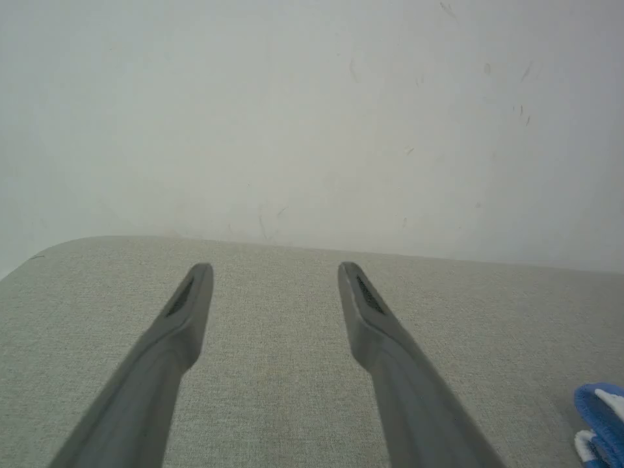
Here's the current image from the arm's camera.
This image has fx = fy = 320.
* **the spot at pixel x=77, y=99 compared to the spot at pixel x=368, y=450, nearer:** the spot at pixel x=368, y=450
* **Euclidean distance the spot at pixel x=303, y=406 to the spot at pixel x=77, y=99:** 524 millimeters
* **distance from camera to the spot at pixel x=580, y=41:** 477 millimeters
* **deeper object, the spot at pixel x=182, y=149 vs the spot at pixel x=394, y=381:** the spot at pixel x=182, y=149
* **viewer distance to the spot at pixel x=227, y=104:** 474 millimeters
* **the spot at pixel x=303, y=406 z-depth:** 220 millimeters
* **est. distance the spot at pixel x=227, y=104 to the spot at pixel x=394, y=381:** 488 millimeters
